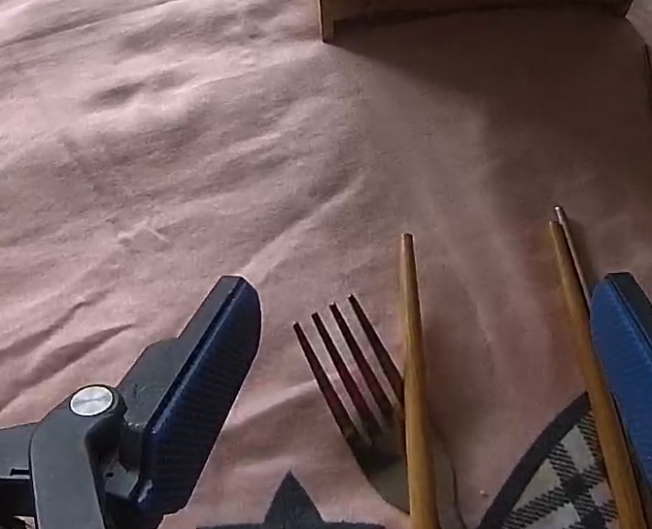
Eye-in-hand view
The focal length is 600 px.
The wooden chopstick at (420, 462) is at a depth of 15.5cm.
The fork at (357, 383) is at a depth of 16.5cm.
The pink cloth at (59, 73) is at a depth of 21.3cm.
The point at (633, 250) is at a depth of 17.8cm.
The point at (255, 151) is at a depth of 19.7cm.
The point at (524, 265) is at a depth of 17.8cm.
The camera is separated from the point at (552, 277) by 17.6cm.
